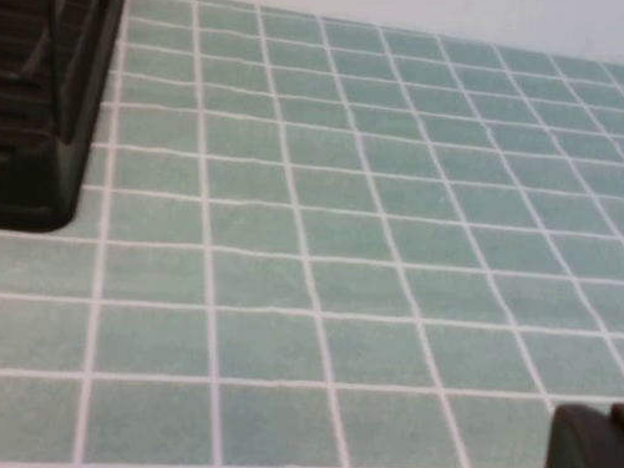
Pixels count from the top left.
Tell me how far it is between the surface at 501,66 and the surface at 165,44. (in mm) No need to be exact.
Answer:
256 millimetres
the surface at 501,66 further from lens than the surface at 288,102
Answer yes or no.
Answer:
Yes
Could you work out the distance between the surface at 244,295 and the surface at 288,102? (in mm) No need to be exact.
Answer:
173 millimetres
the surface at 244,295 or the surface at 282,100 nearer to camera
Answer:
The surface at 244,295
